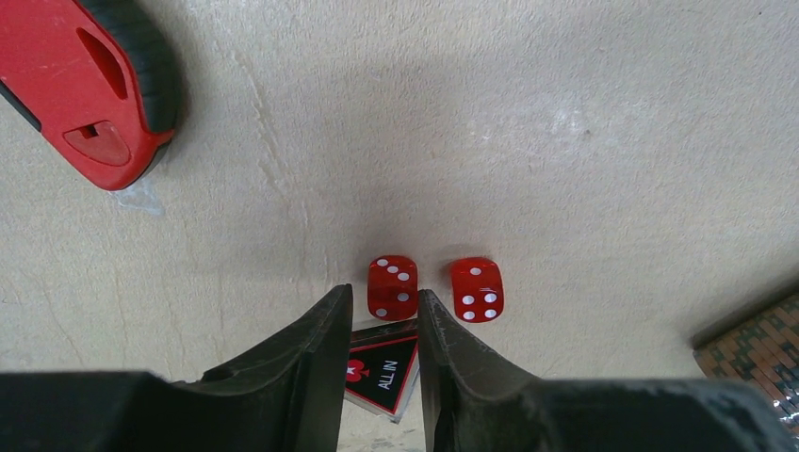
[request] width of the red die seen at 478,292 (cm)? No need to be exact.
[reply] 2
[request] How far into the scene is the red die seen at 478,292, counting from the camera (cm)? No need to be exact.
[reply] 15
